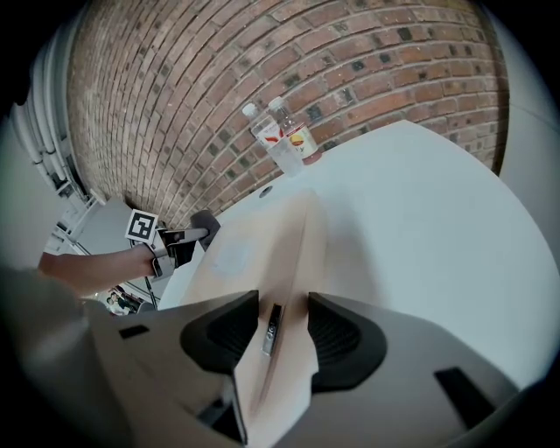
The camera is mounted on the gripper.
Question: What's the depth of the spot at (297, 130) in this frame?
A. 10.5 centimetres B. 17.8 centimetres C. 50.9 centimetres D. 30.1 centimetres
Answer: D.

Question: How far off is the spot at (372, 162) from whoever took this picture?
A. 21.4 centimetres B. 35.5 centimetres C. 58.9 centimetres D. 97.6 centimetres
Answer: A.

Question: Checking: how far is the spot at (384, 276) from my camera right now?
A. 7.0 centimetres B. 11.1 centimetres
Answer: B.

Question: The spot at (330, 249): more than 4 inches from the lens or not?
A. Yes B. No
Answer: A.

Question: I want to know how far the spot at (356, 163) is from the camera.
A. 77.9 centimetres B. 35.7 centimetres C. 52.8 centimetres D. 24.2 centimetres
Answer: D.

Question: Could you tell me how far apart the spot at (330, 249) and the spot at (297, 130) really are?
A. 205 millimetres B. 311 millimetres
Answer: B.

